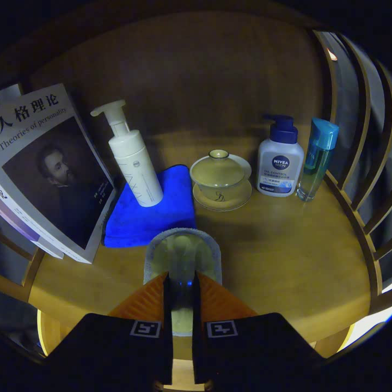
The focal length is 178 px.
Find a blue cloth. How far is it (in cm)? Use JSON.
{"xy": [154, 209], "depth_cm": 25.0}
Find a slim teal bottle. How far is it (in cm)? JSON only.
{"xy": [318, 158], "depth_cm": 16.7}
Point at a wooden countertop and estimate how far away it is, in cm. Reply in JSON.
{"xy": [290, 261], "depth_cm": 17.0}
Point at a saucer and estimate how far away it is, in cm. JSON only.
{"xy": [224, 206], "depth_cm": 23.3}
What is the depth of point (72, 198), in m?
0.207
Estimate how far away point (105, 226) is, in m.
0.259
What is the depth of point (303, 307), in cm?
12.5
